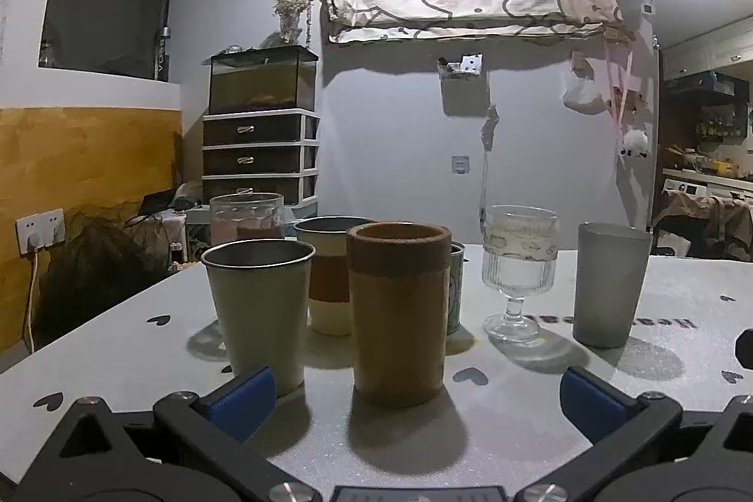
> Exceeds 10 centimetres in width: the brown-sleeved cup at <397, 262>? True or false?
false
> The brown-sleeved cup at <397, 262> — real length? (in centimetres) Roughly is fine. Say it as you would aloud.
thirteen centimetres
> For this image, determine the depth of the brown-sleeved cup at <397, 262>. (in centimetres) Roughly is fine. Say it as you would aloud.
twenty-six centimetres
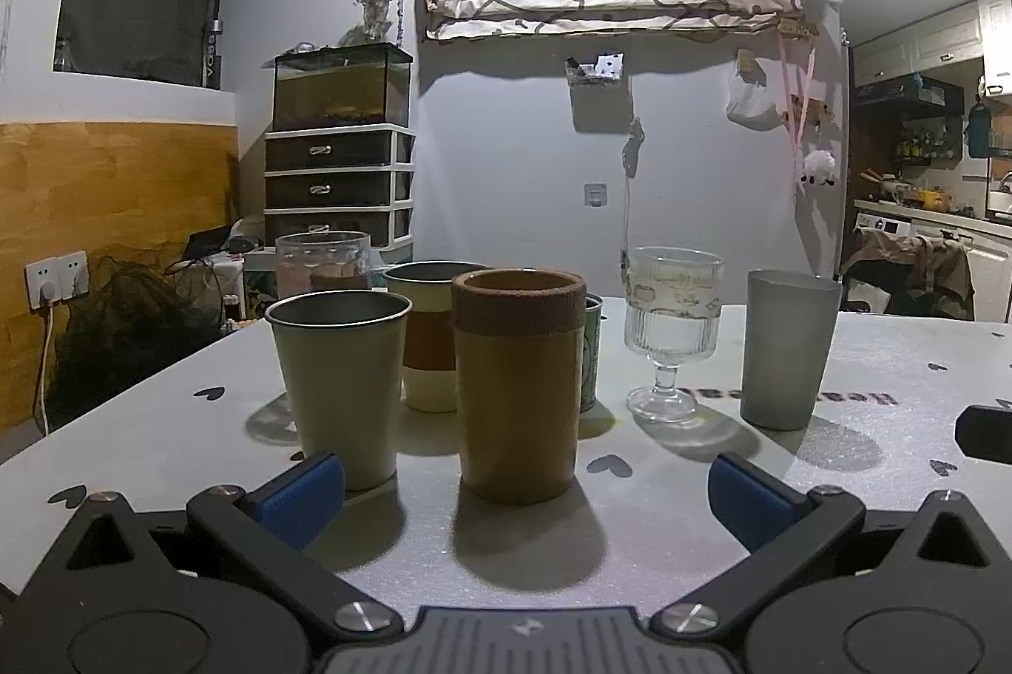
> Exceeds 20 centimetres in width: the tan cup at <517, 320>? True or false?
false
> The tan cup at <517, 320> — real length? (in centimetres) Roughly is fine. Say it as you would aloud.
thirteen centimetres
> For this image, determine the depth of the white cup at <340, 344>. (in centimetres) Roughly is fine. Say it as you would aloud.
twenty-seven centimetres
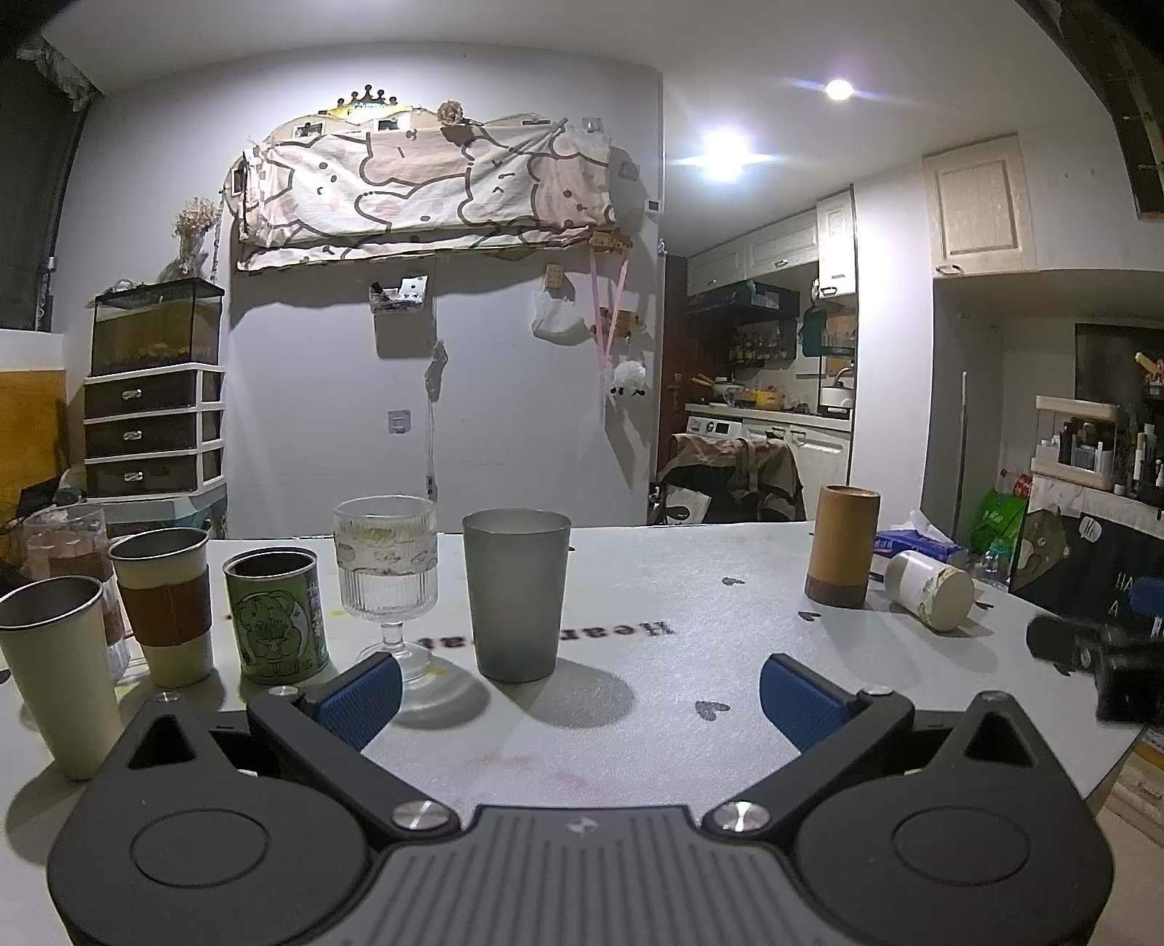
> Exceeds 10 centimetres in width: the grey tumbler? True or false?
false
> For this image, determine the depth of the green mug. (in centimetres) Roughly is fine. Say it as you would aloud.
thirty-two centimetres
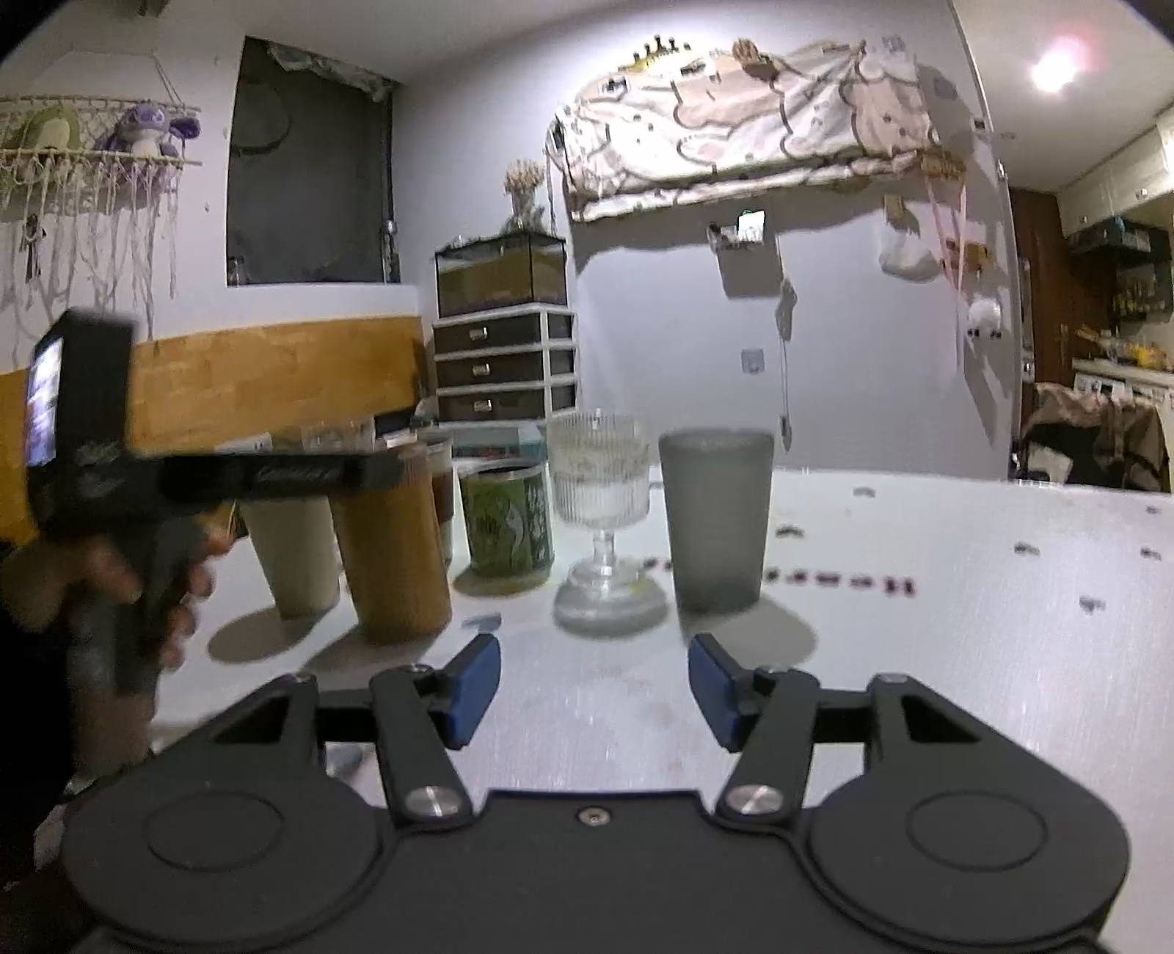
> For this image, determine the depth of the grey tumbler. (in centimetres) Roughly is fine. Say it as you would aloud.
thirty-two centimetres
